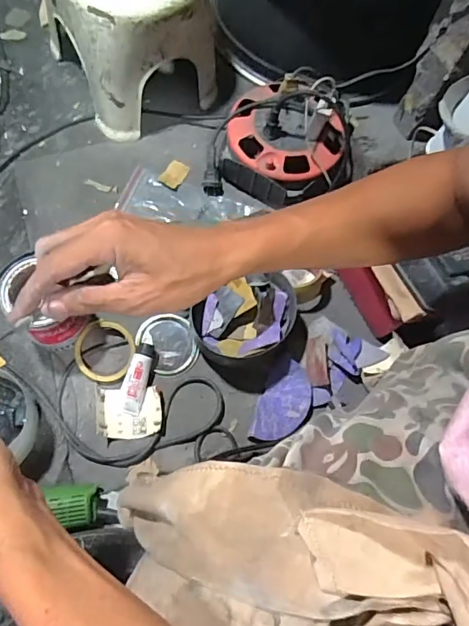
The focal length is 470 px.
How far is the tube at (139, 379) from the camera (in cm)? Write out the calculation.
Edge pixels: (149, 344), (126, 412)
Actual size ≈ 11.0 cm
Size in pixels = √((149 − 126)² + (412 − 344)²) = 72 px
Distance = focal length × actual size ÷ size in pixels = 470 × 11.0 ÷ 72 = 71.8 cm
